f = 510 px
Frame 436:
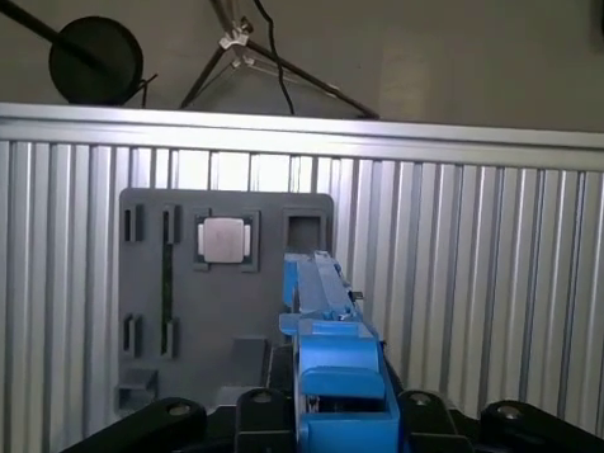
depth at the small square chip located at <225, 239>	474 millimeters.
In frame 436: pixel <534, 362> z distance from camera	515 millimeters.
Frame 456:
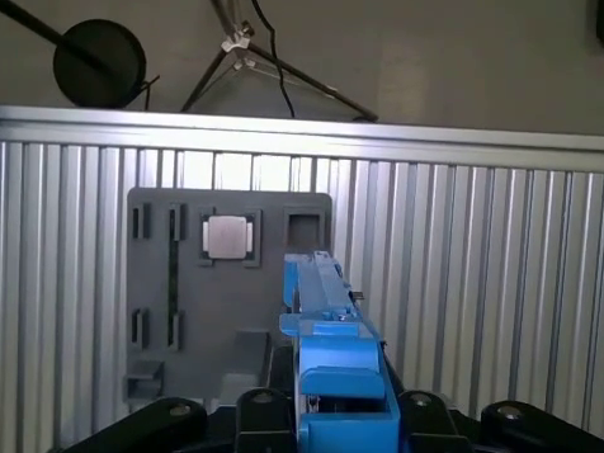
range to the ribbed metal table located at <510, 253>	532 millimeters.
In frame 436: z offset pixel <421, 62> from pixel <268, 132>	800 millimeters.
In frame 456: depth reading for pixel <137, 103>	1268 millimeters.
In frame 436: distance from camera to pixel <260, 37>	1267 millimeters.
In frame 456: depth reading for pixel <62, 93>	1198 millimeters.
